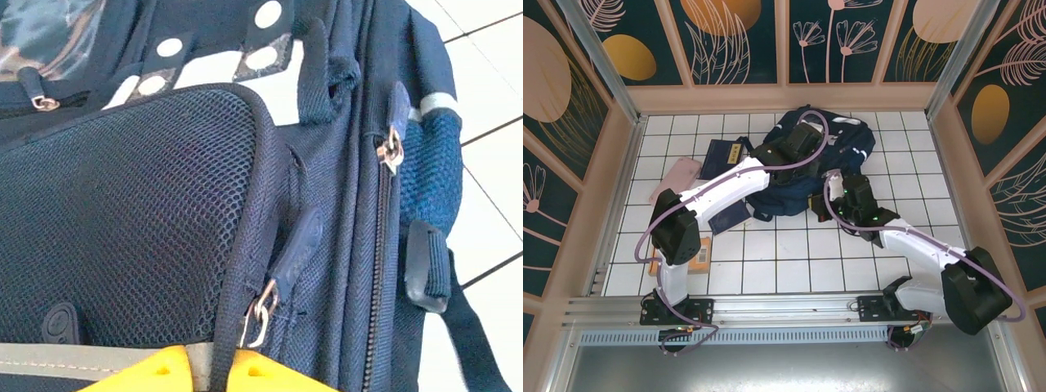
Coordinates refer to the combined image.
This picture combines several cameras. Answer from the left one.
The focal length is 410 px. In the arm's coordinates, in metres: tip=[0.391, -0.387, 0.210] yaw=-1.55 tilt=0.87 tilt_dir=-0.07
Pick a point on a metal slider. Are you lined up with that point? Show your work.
Metal slider: at (259, 312)
Going straight down, the gripper lands at: (175, 387)
Gap right in the picture ≈ 0.010 m
Gap up in the picture ≈ 0.012 m
Picture right, in the arm's axes = (cos(yaw), sin(yaw)) = (cos(-1.55), sin(-1.55)) = (0.021, -1.000)
Picture up, in the arm's axes = (-sin(yaw), cos(yaw)) = (1.000, 0.021)
Move = gap right × picture right + gap up × picture up = 0.010 × (0.021, -1.000) + 0.012 × (1.000, 0.021) = (0.012, -0.010) m
New position = tip + move = (0.391, -0.387) + (0.012, -0.010) = (0.403, -0.397) m
Length of the move = √(0.012² + (-0.010)²) = 0.016 m
Lined up (within 0.02 m)? 0.016 < 0.02, so yes
